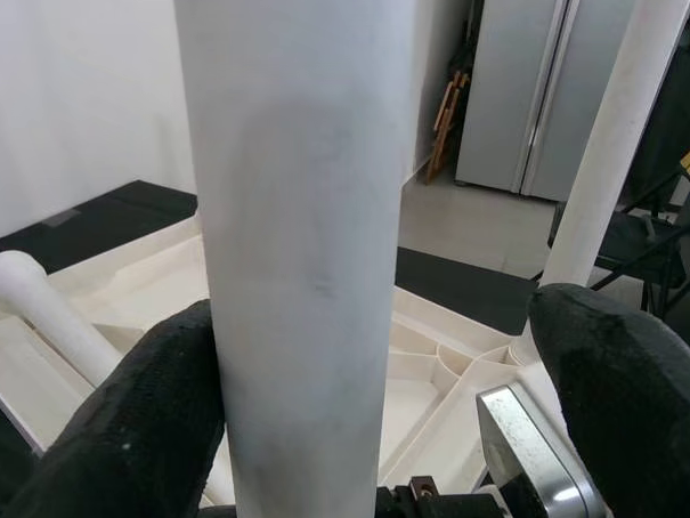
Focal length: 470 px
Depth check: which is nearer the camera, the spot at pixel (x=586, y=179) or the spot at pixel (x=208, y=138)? the spot at pixel (x=208, y=138)
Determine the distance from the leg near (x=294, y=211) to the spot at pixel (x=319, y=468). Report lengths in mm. 47 mm
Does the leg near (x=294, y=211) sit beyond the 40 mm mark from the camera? yes
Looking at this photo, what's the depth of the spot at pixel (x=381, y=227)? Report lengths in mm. 69 mm
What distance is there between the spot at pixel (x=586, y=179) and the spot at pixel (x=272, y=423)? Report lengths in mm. 372 mm
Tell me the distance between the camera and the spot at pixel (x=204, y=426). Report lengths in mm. 74 mm
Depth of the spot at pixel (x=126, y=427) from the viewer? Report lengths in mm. 61 mm
